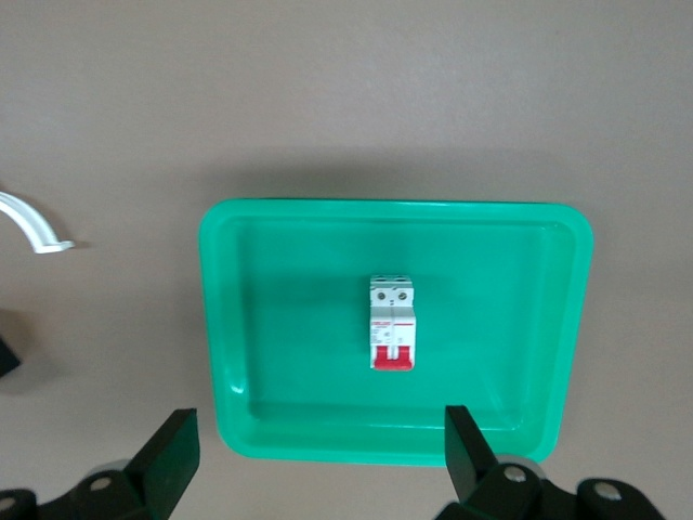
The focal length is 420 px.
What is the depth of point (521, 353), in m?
0.405
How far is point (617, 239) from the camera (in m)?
0.368
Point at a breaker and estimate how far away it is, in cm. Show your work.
Location: (392, 322)
Opposite edges: (393, 278), (393, 369)
Size in pixels = 369 - 278 = 91 px
True size ≈ 7.5 cm
Depth = focal length · true size / size in pixels = 420 · 7.5 / 91 = 34.6 cm
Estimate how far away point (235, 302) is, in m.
0.395
